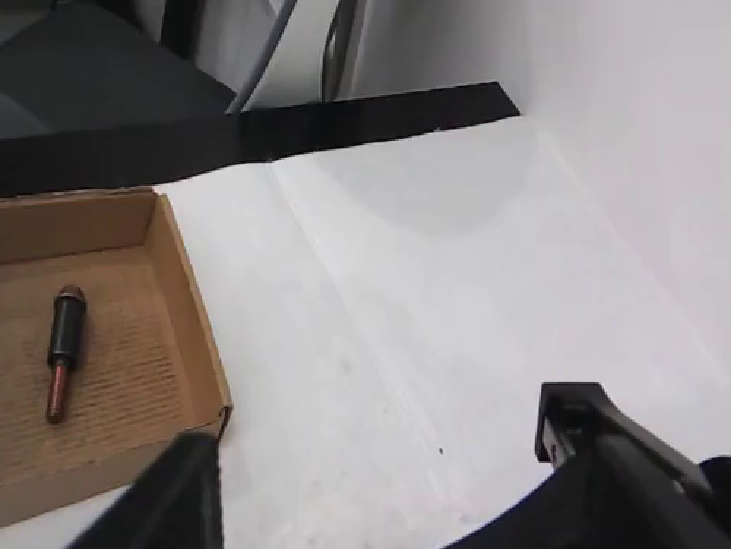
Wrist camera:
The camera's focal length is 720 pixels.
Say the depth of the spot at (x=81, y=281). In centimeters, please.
It's roughly 42.1 cm from the lens.
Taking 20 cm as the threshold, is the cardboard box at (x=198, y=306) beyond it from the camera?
yep
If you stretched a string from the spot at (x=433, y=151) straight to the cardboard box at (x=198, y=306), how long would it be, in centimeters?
Roughly 26.4 cm in a straight line.
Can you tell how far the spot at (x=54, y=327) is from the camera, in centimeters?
I'd say 38.8 cm.
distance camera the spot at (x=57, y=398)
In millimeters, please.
Depth: 370 mm.
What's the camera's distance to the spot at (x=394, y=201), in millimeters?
I'd estimate 530 mm.
